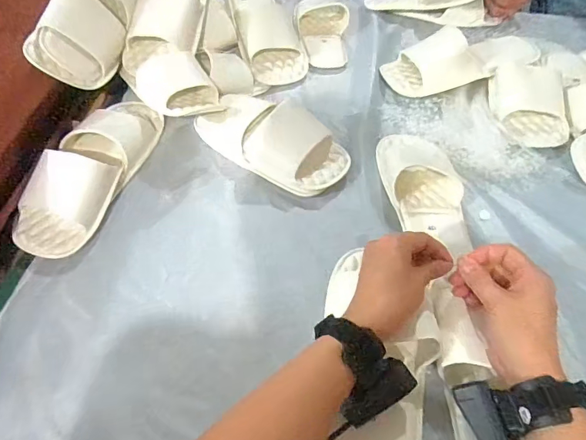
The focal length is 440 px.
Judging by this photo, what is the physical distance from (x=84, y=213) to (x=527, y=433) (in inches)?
19.37

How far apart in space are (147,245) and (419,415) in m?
0.350

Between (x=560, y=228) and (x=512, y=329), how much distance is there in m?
0.273

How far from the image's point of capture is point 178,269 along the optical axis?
1.671 feet

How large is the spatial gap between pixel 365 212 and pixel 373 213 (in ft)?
0.035

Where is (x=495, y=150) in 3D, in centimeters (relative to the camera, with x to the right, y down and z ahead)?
(29.4, -10.0, 65.1)

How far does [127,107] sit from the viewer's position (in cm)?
64.3

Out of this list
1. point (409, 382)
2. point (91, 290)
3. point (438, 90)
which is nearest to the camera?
point (409, 382)

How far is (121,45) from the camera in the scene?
25.03 inches

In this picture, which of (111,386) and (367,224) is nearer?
(111,386)

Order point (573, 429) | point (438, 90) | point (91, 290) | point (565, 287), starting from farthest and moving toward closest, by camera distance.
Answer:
point (438, 90)
point (565, 287)
point (91, 290)
point (573, 429)

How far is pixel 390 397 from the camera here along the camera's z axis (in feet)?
1.289

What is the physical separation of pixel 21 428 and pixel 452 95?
72.4cm

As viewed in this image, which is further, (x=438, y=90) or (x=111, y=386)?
(x=438, y=90)

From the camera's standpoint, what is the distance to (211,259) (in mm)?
523

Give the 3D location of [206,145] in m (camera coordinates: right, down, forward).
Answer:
(-0.125, -0.107, 0.626)

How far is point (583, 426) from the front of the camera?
349 millimetres

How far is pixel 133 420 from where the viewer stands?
41.1cm

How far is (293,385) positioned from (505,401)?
0.610ft

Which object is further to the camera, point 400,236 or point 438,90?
point 438,90

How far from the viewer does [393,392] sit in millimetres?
394

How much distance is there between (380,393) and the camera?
15.41 inches

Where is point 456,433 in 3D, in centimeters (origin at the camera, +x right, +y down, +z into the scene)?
(15.3, 20.1, 41.9)
